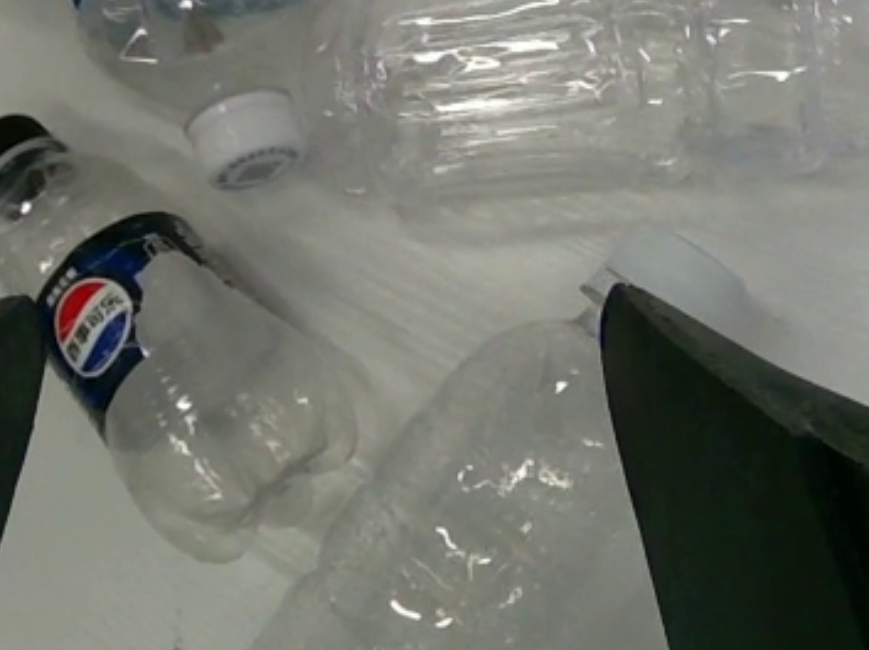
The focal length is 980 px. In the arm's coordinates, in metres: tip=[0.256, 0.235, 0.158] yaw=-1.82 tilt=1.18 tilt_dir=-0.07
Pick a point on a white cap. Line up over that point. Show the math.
White cap: at (247, 141)
Spot straight below the gripper: (481, 360)
Offset right in the image ≈ -0.063 m
Offset up in the image ≈ 0.061 m
Image right, in the arm's axes = (cos(yaw), sin(yaw)) = (cos(-1.82), sin(-1.82)) = (-0.247, -0.969)
Image up, in the arm's axes = (-sin(yaw), cos(yaw)) = (0.969, -0.247)
Move = offset right × image right + offset up × image up = -0.063 × (-0.247, -0.969) + 0.061 × (0.969, -0.247) = (0.075, 0.046) m
Target = tip + move = (0.256, 0.235) + (0.075, 0.046) = (0.331, 0.281) m
Distance to move = √(0.075² + 0.046²) = 0.088 m
Lined up to begin with (within 0.02 m)? 0.088 ≥ 0.02, so no
